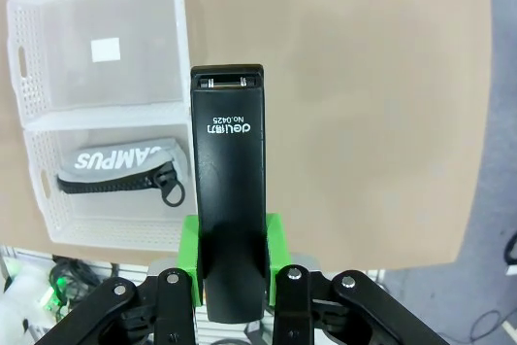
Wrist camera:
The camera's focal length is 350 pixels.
**Question:** If you traced a finger across the picture starting from its right side, would it hit the pouch after the stapler?
**Answer:** yes

**Question:** When adding a border on one side to centre the pouch, which side is left without a border, left or right?
**Answer:** right

